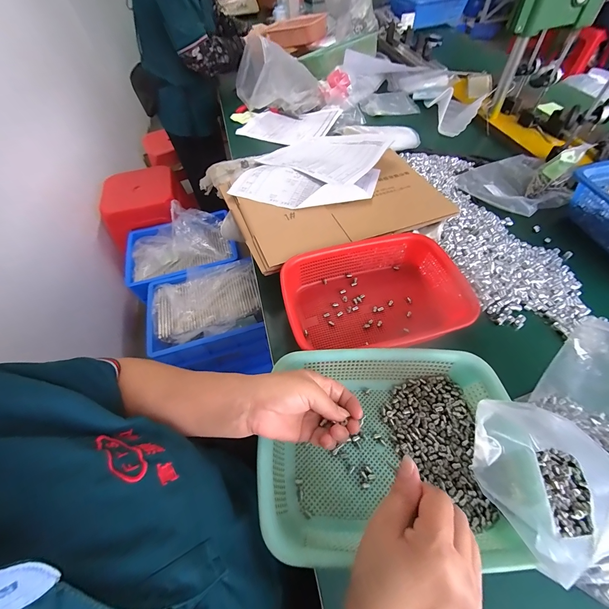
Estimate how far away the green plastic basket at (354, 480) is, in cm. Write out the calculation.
Edges: (266, 546), (526, 546)
Physical span ≈ 32.3 cm
Apparent span = 526 - 266 = 260 px
Focal length ≈ 280 px
Distance = focal length * physical span / apparent span = 280 * 32.3 / 260 = 34.8 cm
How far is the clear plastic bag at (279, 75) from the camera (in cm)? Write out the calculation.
Edges: (235, 82), (318, 82)
Physical span ≈ 25.9 cm
Apparent span = 318 - 235 = 83 px
Distance = focal length * physical span / apparent span = 280 * 25.9 / 83 = 87.4 cm
